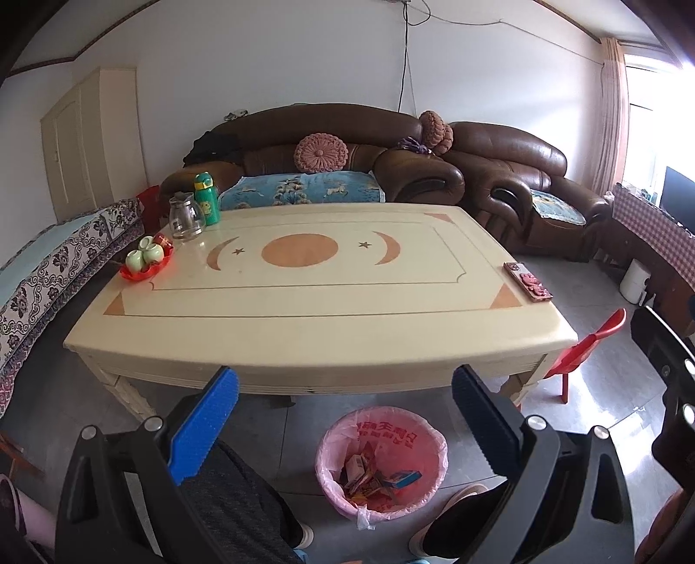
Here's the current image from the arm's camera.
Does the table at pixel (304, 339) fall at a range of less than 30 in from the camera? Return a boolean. true
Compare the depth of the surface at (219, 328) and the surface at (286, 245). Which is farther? the surface at (286, 245)
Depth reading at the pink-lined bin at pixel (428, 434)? around 19.4 in
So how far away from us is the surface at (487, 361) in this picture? around 16.9 in
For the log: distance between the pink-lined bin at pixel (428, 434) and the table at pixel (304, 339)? around 13.2 in
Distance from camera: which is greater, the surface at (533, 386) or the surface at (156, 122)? the surface at (156, 122)
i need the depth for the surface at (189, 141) around 73.5 in
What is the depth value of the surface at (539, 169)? around 68.4 in
